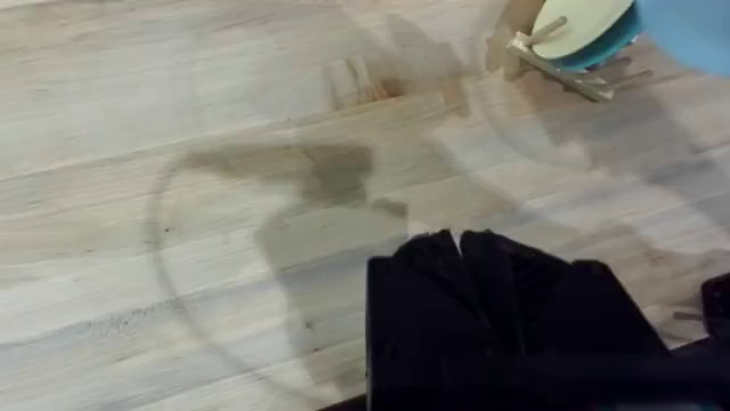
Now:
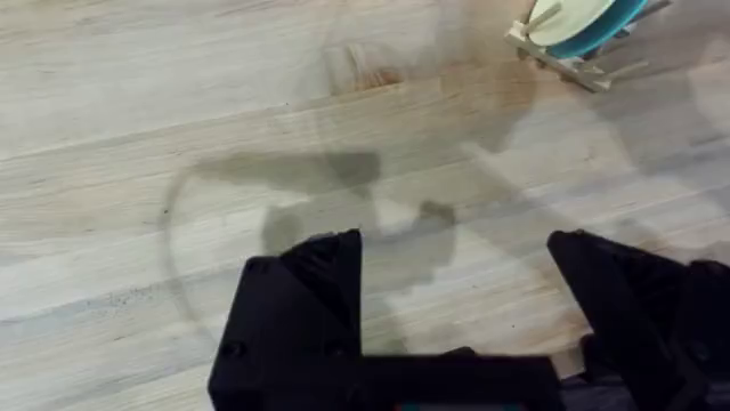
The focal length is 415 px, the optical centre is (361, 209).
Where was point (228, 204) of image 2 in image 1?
[230, 222]
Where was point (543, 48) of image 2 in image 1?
[547, 59]
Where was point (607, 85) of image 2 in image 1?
[609, 94]
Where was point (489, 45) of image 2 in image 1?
[492, 56]
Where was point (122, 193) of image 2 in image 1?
[122, 213]
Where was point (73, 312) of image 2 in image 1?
[74, 334]
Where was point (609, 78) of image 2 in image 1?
[612, 88]
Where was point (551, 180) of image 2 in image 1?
[553, 191]
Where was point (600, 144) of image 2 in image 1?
[602, 154]
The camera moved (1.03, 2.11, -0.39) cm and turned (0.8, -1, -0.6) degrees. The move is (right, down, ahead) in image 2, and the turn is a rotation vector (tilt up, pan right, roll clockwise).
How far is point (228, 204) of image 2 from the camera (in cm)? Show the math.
In image 1: (230, 222)
Lens distortion: small
With the camera's turn undone = (230, 222) rotated by (-0.8, 1, 0.6) degrees = (238, 226)
Parallax in y = 226 − 204 = 22 px
Pixels from centre = 226 − 209 = 17 px
Depth = (focal length × move down − pixels from centre × move ahead) / parallax = (415 × 2.11 − 17 × (-0.39)) / 22 = (875.65 − (-6.63)) / 22 = 882.28 / 22 = 40.1 cm
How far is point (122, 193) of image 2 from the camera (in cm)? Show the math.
In image 1: (122, 213)
Lens distortion: small
With the camera's turn undone = (122, 213) rotated by (-0.8, 1, 0.6) degrees = (131, 216)
Parallax in y = 216 − 193 = 23 px
Pixels from centre = 216 − 209 = 7 px
Depth = (focal length × move down − pixels from centre × move ahead) / parallax = (415 × 2.11 − 7 × (-0.39)) / 23 = (875.65 − (-2.73)) / 23 = 878.38 / 23 = 38.2 cm
